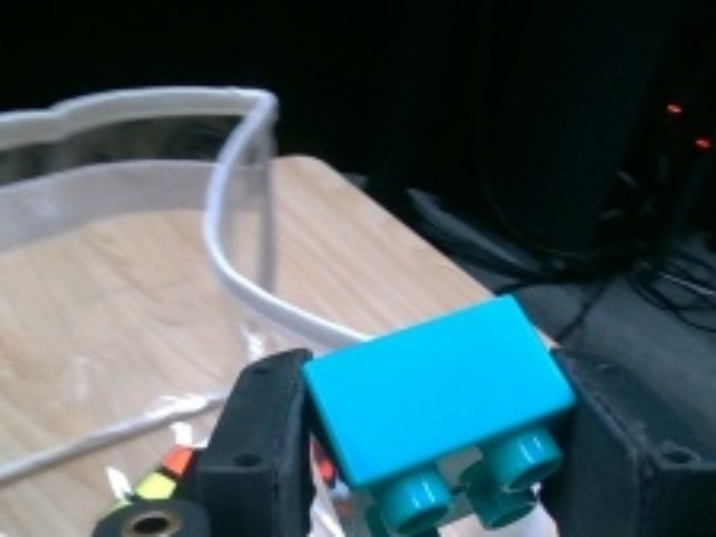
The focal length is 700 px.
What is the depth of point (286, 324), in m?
0.197
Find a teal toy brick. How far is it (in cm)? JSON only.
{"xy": [442, 397], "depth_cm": 8.9}
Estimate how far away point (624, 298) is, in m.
1.859
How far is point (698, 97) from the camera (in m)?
1.830
